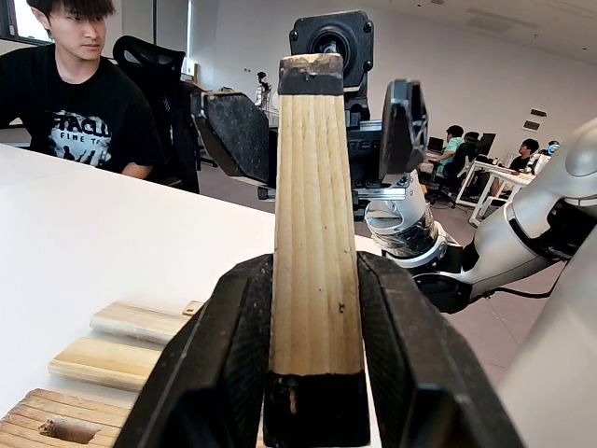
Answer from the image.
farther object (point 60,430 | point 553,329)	point 553,329
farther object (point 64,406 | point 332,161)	point 64,406
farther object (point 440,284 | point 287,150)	point 440,284
